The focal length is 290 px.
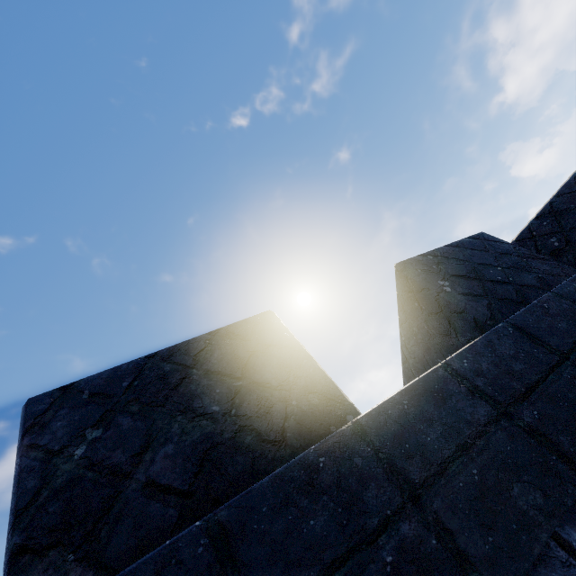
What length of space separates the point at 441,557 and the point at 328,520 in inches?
11.6

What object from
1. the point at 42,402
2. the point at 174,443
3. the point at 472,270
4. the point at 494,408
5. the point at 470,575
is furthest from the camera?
the point at 472,270

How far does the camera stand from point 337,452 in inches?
37.1

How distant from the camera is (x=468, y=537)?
0.78 meters

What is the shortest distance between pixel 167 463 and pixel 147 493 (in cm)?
11

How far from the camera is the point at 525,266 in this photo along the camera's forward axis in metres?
2.49

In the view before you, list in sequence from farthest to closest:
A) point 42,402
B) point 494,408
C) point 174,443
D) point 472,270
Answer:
point 472,270 → point 42,402 → point 174,443 → point 494,408

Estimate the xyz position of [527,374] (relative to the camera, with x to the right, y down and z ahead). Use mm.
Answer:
(1016, 368, 1220)

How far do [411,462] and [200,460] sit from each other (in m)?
0.80

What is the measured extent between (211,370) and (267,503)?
2.60 feet

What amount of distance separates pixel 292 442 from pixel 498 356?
0.99 metres

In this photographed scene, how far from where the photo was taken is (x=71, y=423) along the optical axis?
1265 millimetres

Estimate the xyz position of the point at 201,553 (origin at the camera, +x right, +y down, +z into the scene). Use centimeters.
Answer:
(-22, 67, 73)

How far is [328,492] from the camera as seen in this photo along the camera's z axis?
85cm

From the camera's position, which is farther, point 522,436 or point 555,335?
point 555,335

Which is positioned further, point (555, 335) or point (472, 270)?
point (472, 270)

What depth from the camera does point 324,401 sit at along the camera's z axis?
139 centimetres

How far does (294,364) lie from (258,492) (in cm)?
76

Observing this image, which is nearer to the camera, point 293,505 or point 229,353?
point 293,505

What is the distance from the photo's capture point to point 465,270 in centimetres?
241

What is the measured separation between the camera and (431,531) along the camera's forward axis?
0.79m

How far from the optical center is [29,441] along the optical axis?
1.20 meters

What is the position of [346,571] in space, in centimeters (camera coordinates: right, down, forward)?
(14, 71, 72)
